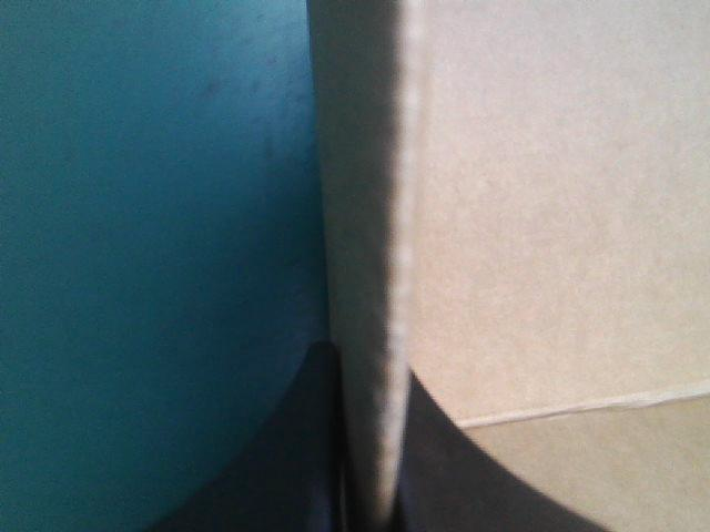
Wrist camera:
point 185,167 or point 399,440 nearer camera:
point 399,440
point 162,207 depth:
21.2 centimeters
which nearer point 154,473 or point 97,130:
point 97,130
point 154,473 to point 162,207 dist:
11.5 centimeters
camera range to point 262,118:
20.8 centimeters
depth reading for point 166,503:
23.9 centimeters
